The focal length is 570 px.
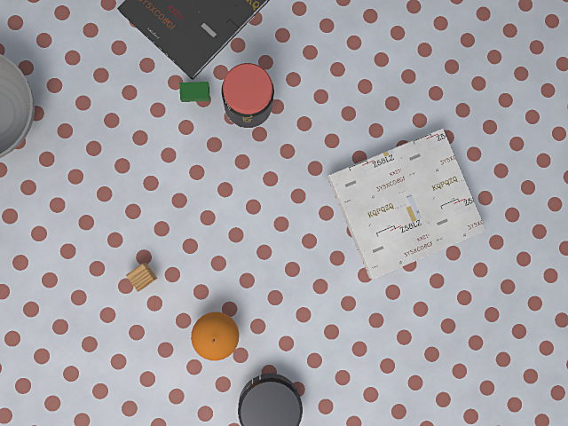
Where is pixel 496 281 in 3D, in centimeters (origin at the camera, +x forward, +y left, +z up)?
(80.6, -29.9, -9.7)

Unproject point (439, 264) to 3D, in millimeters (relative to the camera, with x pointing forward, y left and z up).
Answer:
(803, -219, -73)

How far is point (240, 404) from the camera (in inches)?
29.34

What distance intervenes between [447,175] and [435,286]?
15.6 cm

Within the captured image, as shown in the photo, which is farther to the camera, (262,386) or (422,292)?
(422,292)

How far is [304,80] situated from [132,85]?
23.9cm

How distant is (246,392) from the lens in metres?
0.747

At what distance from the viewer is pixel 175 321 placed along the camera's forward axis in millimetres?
779

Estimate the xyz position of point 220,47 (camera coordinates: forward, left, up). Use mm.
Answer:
(786, 87, 227)

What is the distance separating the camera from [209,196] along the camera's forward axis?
789 mm

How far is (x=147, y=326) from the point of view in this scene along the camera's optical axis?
0.776 meters

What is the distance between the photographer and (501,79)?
2.691ft

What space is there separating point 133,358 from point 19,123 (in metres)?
0.353

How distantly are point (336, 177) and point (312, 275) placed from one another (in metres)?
0.140

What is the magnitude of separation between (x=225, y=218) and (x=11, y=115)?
12.62 inches

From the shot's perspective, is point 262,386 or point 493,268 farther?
point 493,268

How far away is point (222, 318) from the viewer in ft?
2.425

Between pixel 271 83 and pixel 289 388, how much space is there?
1.284 feet

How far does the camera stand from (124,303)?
0.776 m

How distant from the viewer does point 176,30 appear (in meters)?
0.784
